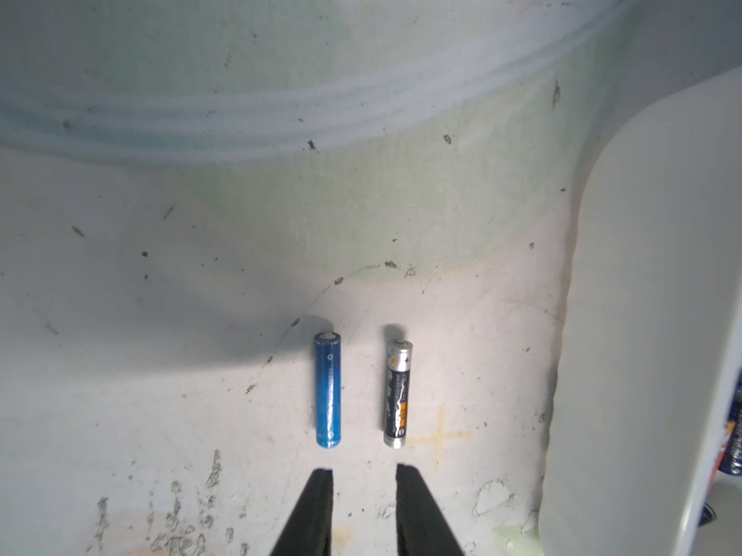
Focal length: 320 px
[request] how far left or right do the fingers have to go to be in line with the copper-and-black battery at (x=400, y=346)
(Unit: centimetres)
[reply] The arm's lateral step to align the jaws with the copper-and-black battery at (x=400, y=346) is 1.4 cm right.
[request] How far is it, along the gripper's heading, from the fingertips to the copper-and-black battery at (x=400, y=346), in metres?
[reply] Only counting the approach direction, the copper-and-black battery at (x=400, y=346) is forward of the fingertip plane by 0.040 m.
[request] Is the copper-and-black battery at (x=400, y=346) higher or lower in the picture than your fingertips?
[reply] In the picture, the copper-and-black battery at (x=400, y=346) appears higher than the fingertips.
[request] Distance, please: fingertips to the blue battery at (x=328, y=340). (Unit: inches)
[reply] The straight-line distance between the gripper tips and the blue battery at (x=328, y=340) is 1.7 in.
